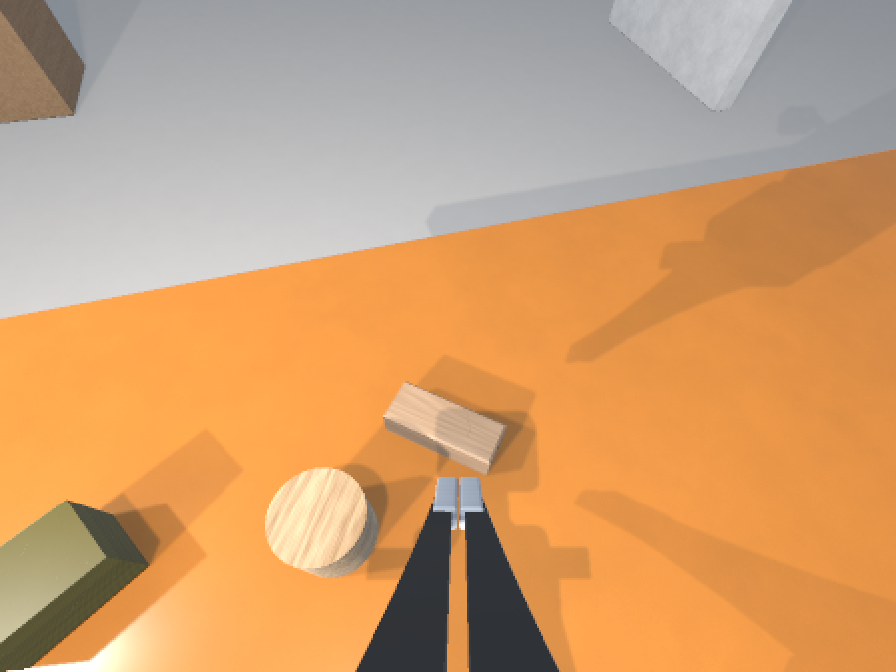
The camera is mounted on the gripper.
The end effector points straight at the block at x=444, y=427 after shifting 8 mm left and 5 mm up.
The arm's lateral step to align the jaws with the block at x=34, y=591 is 163 mm left.
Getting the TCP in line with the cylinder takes 55 mm left and 20 mm down.
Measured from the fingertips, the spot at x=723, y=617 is 149 mm away.
